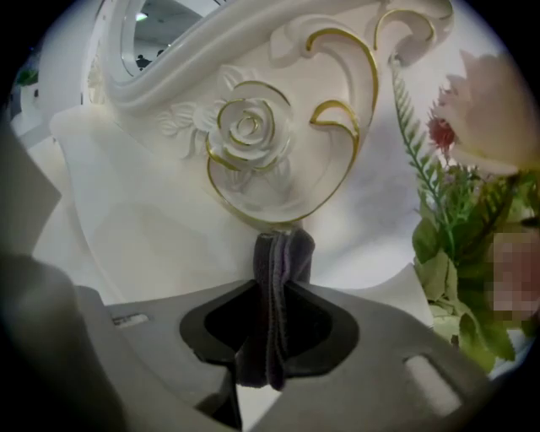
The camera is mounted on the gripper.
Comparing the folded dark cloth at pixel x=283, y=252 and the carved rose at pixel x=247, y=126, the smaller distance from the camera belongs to the carved rose.
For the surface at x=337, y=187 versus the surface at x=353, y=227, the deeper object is the surface at x=353, y=227.
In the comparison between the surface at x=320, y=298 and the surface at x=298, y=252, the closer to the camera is the surface at x=320, y=298.
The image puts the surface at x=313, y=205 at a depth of 108 millimetres.
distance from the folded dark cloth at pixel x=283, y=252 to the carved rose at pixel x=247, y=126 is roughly 100 millimetres
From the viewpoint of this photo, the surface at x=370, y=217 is 104 millimetres away.
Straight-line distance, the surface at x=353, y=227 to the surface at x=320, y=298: 83 millimetres.
